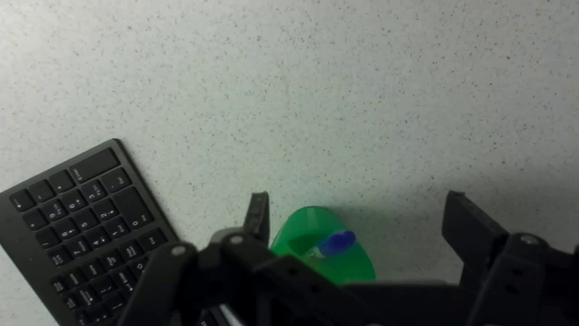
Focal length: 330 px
closest to cam between the spot at (355,254) and the spot at (479,112)?
The spot at (355,254).
Depth reading at the spot at (9,93)?
277 millimetres.
What's the camera's distance to the spot at (283,149)?
284 millimetres.
How far is the spot at (258,176) from me, looking through this camera?
291 millimetres.
The spot at (479,112) is how far from the spot at (258,176)?
192 millimetres.
How much distance separates the camera from the spot at (350,73)?
267 millimetres.
I want to know how far the spot at (512,83) is from the camera.
267 millimetres.
Please estimate how far the spot at (512,83) lies from the spot at (9,93).
412 millimetres.
